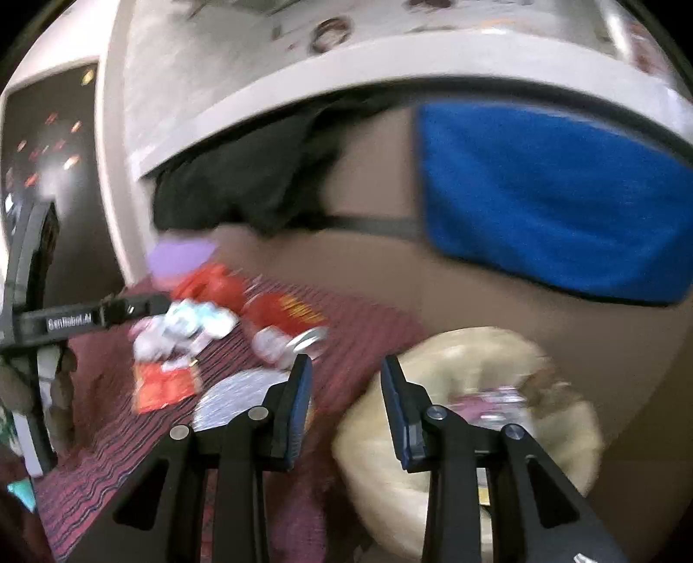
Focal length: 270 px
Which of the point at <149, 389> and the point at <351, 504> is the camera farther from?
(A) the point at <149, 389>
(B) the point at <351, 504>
A
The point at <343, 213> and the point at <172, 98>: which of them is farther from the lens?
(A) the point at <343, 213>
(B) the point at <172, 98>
B
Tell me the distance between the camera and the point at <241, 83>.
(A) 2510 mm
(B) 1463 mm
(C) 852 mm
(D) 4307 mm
C
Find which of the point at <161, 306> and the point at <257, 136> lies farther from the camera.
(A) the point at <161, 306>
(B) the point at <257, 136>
B
